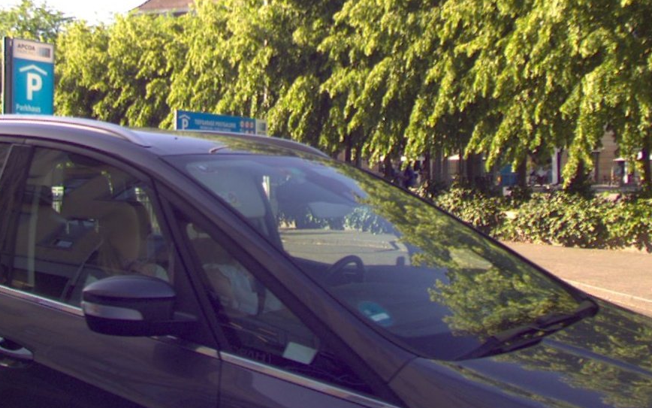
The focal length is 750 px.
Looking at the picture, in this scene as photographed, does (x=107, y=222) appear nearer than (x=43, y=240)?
No

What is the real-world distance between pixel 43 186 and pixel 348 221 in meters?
1.38

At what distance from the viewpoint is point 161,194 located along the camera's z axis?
2723mm

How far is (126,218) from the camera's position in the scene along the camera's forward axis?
4.32 m

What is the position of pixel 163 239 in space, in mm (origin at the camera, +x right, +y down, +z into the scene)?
(-941, 200, 4263)

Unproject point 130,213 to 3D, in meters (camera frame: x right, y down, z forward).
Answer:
(-1.14, 0.06, 4.27)

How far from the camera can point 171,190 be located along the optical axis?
108 inches

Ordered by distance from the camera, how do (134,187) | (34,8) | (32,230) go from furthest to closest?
(34,8)
(32,230)
(134,187)

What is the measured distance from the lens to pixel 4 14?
48.7 metres

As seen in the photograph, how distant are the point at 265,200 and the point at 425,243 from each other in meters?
0.70

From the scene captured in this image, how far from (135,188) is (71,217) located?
0.74 metres

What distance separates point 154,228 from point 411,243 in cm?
168

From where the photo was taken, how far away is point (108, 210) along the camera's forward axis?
4418 mm

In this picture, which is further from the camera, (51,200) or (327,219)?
(327,219)

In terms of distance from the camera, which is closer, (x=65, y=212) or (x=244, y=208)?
(x=65, y=212)

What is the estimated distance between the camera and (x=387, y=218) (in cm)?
325

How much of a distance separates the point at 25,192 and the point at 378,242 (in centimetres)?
159

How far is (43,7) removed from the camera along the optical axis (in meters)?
54.5

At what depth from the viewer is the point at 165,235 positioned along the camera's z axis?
4.35m

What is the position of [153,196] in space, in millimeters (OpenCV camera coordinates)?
(-549, -22, 2331)

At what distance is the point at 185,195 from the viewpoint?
9.24ft

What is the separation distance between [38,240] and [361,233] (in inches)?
73.6

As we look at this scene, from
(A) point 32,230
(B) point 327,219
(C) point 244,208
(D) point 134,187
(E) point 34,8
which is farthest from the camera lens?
(E) point 34,8
